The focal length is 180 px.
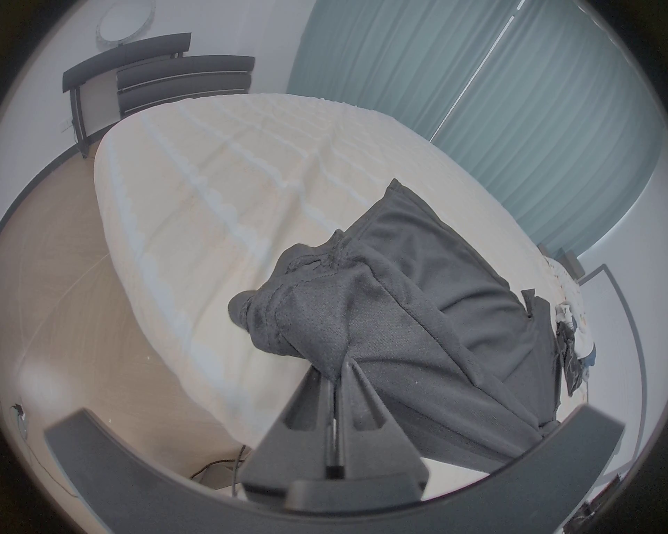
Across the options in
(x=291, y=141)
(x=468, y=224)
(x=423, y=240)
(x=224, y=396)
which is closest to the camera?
(x=224, y=396)

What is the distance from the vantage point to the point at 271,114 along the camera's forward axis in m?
0.310

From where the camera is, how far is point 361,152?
0.317 m

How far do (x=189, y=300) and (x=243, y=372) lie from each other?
5.8cm

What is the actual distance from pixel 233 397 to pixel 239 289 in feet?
0.223

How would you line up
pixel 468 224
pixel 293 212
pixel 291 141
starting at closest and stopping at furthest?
1. pixel 293 212
2. pixel 291 141
3. pixel 468 224

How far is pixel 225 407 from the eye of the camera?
0.077 meters

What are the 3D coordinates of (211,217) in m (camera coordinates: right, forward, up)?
(-0.103, 0.131, 0.042)

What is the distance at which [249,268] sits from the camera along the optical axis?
4.76 inches

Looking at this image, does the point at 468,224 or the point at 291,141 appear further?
the point at 468,224

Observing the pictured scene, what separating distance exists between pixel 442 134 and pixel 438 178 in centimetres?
117.0

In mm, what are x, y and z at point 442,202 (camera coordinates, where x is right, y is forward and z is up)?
(230, 336, 138)

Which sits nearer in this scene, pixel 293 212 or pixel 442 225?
pixel 293 212

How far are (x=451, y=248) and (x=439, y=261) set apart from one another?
5.3 cm

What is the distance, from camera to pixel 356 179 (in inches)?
9.75

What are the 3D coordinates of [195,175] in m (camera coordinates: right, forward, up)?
(-0.143, 0.146, 0.095)

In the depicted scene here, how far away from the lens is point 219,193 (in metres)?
0.146

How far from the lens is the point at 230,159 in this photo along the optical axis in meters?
0.178

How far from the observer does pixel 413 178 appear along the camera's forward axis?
13.56 inches

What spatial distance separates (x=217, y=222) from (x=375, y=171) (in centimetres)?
26.5

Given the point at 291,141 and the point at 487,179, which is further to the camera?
the point at 487,179

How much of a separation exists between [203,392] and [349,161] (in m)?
0.335

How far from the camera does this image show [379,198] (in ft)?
0.780
